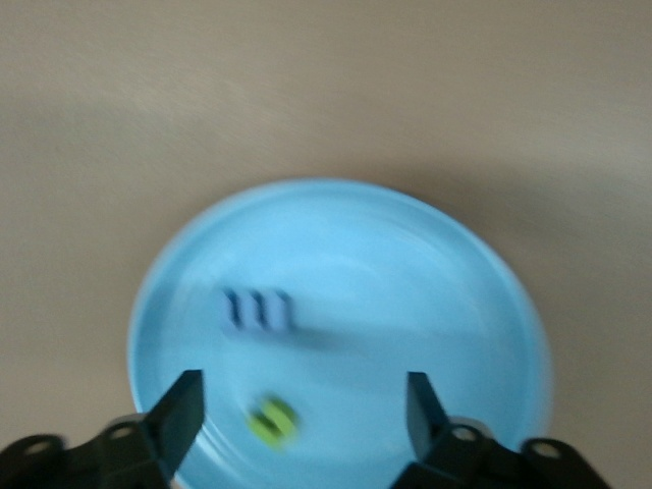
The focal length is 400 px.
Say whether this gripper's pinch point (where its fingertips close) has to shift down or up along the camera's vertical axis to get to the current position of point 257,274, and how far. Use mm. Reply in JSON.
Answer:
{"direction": "up", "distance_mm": 49}

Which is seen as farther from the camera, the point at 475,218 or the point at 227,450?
the point at 227,450

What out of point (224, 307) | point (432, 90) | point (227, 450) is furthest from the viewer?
point (227, 450)

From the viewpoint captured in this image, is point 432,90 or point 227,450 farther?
point 227,450

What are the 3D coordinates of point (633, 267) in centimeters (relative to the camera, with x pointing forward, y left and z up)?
(19.2, -14.9, -0.9)

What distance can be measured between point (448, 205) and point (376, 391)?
0.345 feet

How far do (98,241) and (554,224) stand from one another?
23.5 cm

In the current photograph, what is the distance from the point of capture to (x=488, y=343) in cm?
19.4

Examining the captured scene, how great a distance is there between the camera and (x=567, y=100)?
178mm

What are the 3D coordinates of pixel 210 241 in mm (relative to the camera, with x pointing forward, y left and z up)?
(189, 57, 3)

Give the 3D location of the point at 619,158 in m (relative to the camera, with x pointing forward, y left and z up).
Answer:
(0.181, -0.135, 0.042)

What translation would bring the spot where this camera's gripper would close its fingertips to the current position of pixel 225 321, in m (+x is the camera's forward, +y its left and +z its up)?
(0.039, 0.043, 0.025)

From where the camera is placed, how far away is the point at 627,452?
0.214 metres

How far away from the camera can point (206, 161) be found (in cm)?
19.7

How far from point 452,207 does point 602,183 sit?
7.0cm

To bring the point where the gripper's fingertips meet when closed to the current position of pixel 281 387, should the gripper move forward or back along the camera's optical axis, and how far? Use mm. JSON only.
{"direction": "forward", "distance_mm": 52}

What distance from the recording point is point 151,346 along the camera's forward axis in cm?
20.0

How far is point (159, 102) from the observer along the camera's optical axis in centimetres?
19.3

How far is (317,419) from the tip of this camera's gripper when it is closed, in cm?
6.3

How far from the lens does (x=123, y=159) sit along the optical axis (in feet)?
0.658

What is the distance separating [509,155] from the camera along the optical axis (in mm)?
185

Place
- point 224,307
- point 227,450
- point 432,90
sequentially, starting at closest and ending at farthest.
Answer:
point 432,90 → point 224,307 → point 227,450

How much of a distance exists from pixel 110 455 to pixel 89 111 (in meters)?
0.169

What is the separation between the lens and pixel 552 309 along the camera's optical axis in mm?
200

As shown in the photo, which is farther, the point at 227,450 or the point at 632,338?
the point at 227,450

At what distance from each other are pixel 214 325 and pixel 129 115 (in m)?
0.115

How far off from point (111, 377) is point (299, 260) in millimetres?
136
